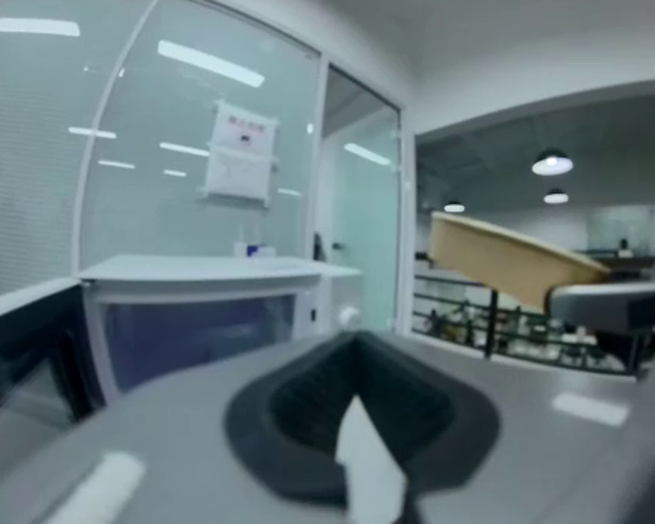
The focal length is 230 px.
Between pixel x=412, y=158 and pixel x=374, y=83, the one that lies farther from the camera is pixel x=412, y=158.
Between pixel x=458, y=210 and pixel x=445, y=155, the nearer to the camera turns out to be pixel x=445, y=155.
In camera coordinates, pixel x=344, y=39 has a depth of 1.21 meters.
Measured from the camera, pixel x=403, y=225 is 1.75 meters away.
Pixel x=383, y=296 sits 1.82 meters from the camera.
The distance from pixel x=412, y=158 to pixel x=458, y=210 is 4.55 meters.
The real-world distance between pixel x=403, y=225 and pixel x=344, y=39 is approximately 1.57 meters.
